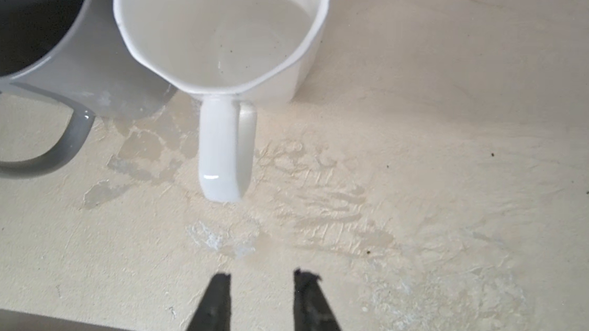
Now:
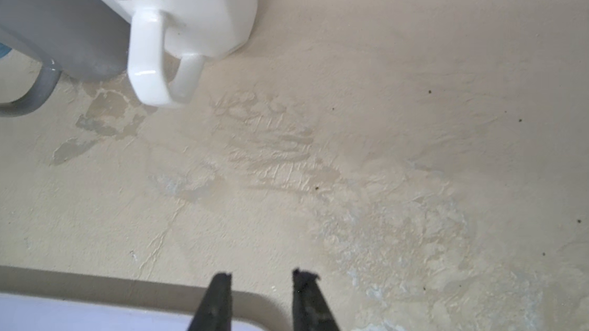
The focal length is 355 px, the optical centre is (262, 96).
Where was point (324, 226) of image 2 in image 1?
[375, 293]
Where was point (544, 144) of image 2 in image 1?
out of view
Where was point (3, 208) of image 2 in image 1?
[32, 252]
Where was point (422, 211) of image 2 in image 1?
[479, 284]
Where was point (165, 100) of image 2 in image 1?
[235, 198]
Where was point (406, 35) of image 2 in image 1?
[469, 89]
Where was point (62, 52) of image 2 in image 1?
[101, 105]
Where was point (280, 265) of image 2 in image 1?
out of view
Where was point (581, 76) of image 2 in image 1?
out of view
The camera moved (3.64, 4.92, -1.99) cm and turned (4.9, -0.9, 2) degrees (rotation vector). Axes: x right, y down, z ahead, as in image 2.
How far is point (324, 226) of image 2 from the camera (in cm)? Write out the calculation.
In image 1: (375, 293)
Lens distortion: small, but non-square pixels can throw off triangulation
Depth ≈ 21.8 cm
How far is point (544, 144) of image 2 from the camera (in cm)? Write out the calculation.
In image 1: out of view, so can't triangulate
Depth ≈ 21.3 cm
